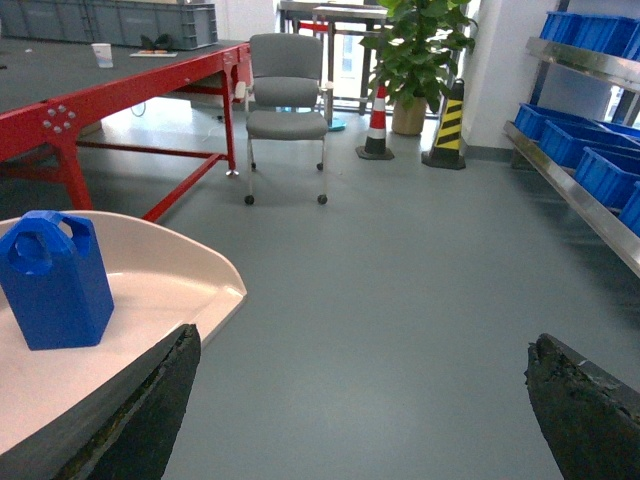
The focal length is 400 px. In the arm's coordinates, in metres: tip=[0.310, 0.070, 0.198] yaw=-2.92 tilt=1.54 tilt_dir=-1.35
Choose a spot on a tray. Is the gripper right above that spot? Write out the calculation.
Tray: at (171, 281)
Spot straight below the gripper: below the image
Offset right in the image ≈ -0.140 m
Offset up in the image ≈ 0.193 m
Image right, in the arm's axes = (cos(yaw), sin(yaw)) = (cos(-2.92), sin(-2.92)) = (-0.976, -0.220)
Image up, in the arm's axes = (-sin(yaw), cos(yaw)) = (0.220, -0.976)
Move = offset right × image right + offset up × image up = -0.140 × (-0.976, -0.220) + 0.193 × (0.220, -0.976) = (0.179, -0.158) m
Goal = tip + move = (0.310, 0.070) + (0.179, -0.158) = (0.489, -0.088) m
Distance to move = √(0.179² + (-0.158)²) = 0.239 m
Lined up (within 0.02 m)? 0.239 ≥ 0.02, so no
